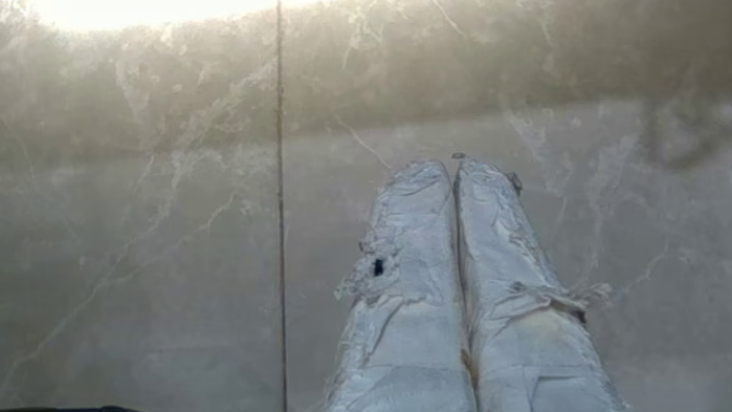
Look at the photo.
viewer distance to the point at (2, 230) (cm): 68.7
the point at (659, 14) depth (cm): 66.4
viewer distance to the point at (447, 9) (cm): 70.2
closest to lens, the point at (89, 164) or the point at (674, 185): point at (674, 185)
